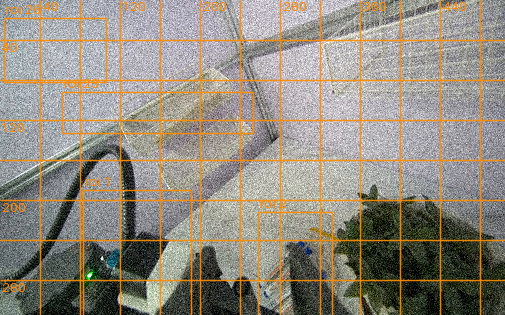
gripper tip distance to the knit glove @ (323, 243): 39 centimeters
